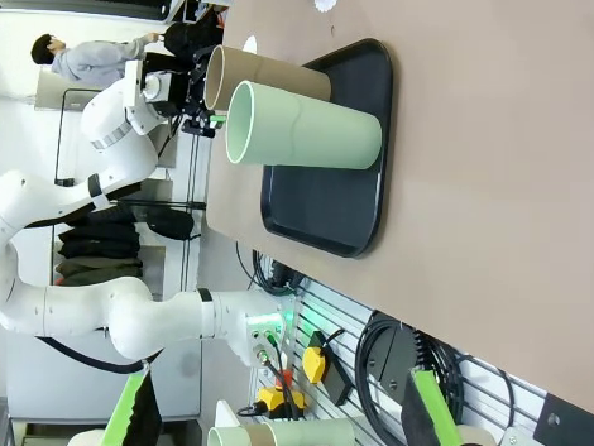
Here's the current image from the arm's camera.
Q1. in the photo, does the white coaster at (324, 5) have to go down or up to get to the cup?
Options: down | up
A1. down

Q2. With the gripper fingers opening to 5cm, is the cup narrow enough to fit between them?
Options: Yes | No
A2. No

